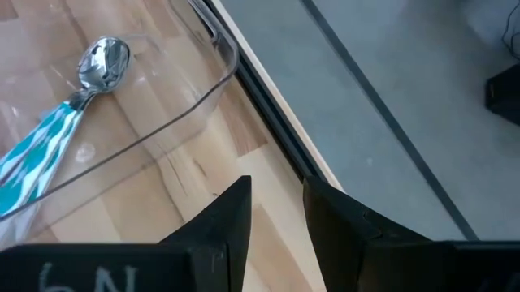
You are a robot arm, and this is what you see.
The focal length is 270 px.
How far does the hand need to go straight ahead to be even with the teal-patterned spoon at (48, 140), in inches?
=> 4.8 inches from the fingertips.
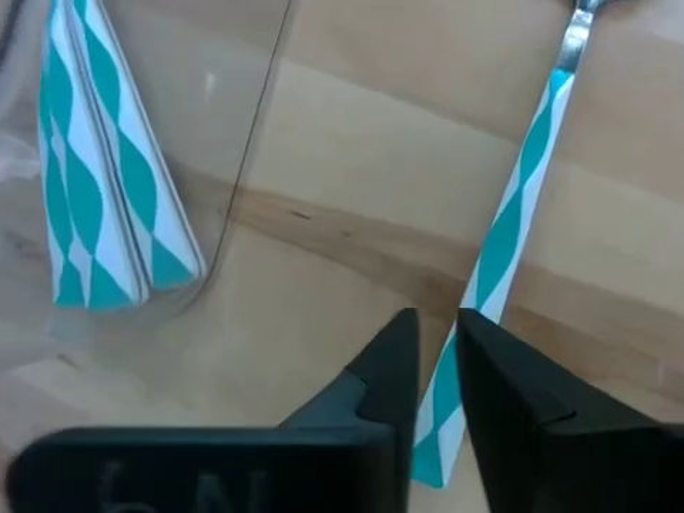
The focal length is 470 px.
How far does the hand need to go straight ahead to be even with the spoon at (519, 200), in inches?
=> 1.3 inches from the fingertips.
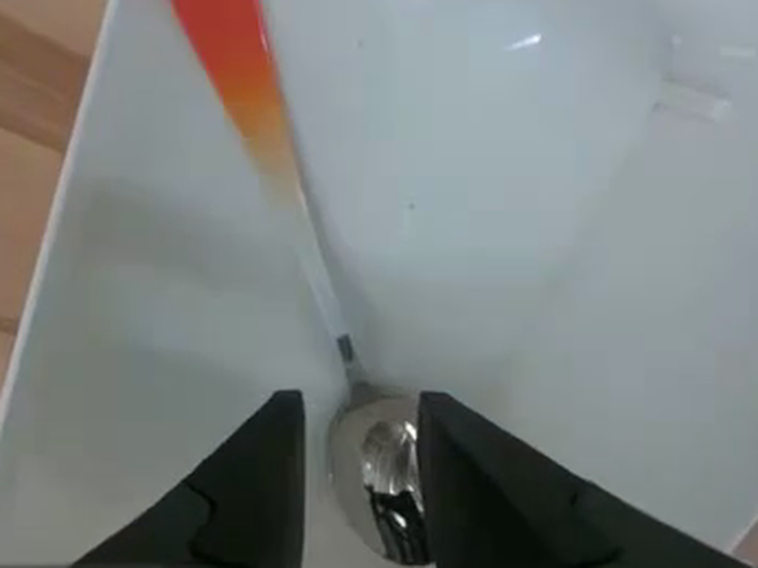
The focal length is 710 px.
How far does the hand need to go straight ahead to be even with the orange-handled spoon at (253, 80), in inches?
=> 2.6 inches from the fingertips.
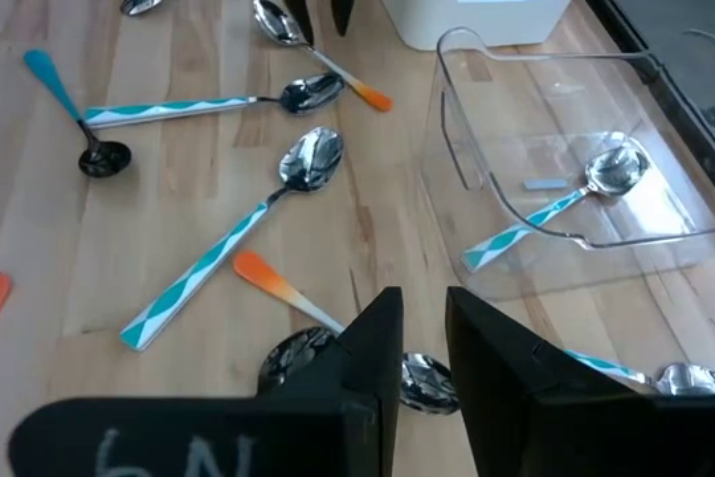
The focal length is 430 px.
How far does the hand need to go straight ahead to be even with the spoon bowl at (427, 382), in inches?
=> 4.1 inches from the fingertips.
